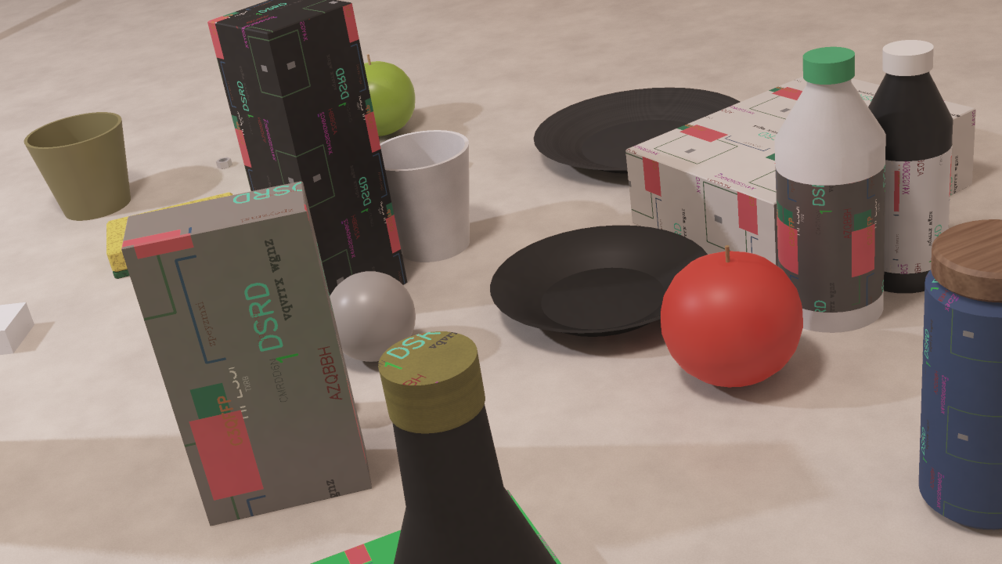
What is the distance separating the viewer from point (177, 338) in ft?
2.045

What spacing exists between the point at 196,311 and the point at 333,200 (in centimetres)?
23.5

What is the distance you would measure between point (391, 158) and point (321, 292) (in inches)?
13.25

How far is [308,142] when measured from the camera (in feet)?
2.663

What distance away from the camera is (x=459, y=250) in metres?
0.938

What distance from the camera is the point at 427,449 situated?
0.358 meters

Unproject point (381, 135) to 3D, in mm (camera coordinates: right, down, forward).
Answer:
(-118, -145, 1184)

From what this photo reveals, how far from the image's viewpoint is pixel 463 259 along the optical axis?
0.930 meters

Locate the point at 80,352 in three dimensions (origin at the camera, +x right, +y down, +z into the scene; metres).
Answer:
(-0.309, 0.052, 0.883)

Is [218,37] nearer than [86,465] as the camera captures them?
No

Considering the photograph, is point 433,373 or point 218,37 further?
point 218,37

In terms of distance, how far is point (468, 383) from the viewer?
353mm

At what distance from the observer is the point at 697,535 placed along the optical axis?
2.024 feet

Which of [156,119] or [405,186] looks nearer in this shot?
[405,186]

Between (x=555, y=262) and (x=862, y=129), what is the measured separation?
0.254 meters

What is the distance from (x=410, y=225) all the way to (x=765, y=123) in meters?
0.283

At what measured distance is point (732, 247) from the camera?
0.853 metres
